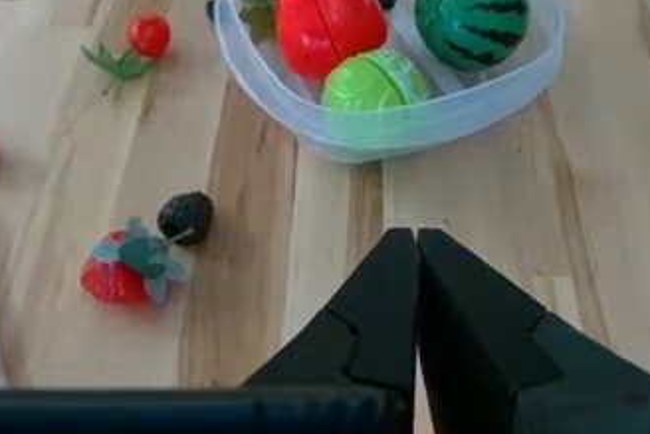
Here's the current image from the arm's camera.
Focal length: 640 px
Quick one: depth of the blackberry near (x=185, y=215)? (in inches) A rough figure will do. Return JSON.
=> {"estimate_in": 12}
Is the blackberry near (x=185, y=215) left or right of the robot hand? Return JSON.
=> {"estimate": "left"}
